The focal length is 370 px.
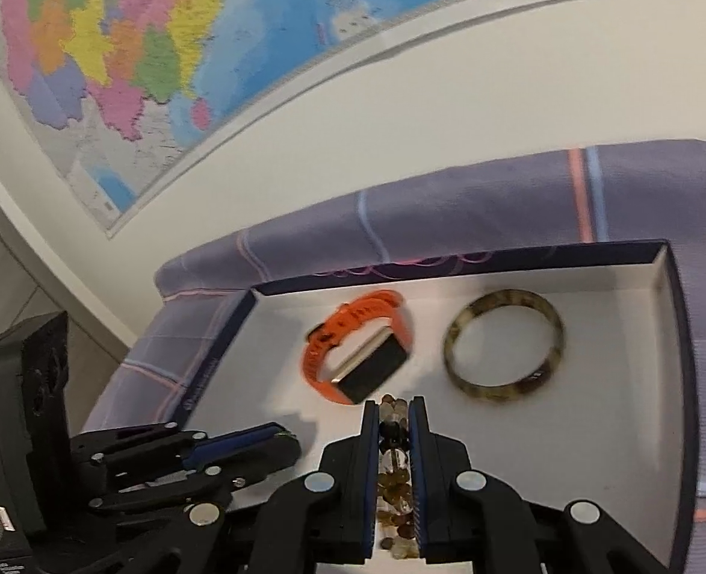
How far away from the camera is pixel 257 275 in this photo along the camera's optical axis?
1.355 ft

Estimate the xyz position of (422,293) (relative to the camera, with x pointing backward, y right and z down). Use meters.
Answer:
(-0.210, 0.040, 0.003)

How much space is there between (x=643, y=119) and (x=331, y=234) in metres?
0.254

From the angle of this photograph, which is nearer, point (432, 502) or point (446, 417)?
point (432, 502)

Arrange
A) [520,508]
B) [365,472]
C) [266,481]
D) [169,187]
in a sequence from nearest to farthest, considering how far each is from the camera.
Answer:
[520,508] < [365,472] < [266,481] < [169,187]

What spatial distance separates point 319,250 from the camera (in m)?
0.334

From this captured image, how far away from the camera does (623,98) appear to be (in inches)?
5.88

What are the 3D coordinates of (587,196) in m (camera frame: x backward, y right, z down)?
(-0.182, 0.136, -0.057)

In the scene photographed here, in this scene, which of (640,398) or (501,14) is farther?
(501,14)

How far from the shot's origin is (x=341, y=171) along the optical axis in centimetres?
29.4

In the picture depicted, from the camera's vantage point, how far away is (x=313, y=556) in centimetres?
5.8

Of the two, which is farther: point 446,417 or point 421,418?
point 446,417

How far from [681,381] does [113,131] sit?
578 millimetres

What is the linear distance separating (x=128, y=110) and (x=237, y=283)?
26.2cm

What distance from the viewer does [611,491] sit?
0.095 meters

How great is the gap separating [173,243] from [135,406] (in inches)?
10.72

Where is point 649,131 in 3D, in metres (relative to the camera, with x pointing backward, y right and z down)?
(-0.152, 0.170, -0.099)

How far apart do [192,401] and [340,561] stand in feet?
0.750

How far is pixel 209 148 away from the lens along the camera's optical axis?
1.112 ft

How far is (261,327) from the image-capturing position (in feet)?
0.986

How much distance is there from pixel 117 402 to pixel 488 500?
47.3 cm

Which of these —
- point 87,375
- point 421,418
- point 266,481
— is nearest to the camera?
point 421,418

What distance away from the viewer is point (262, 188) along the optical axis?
0.351 m
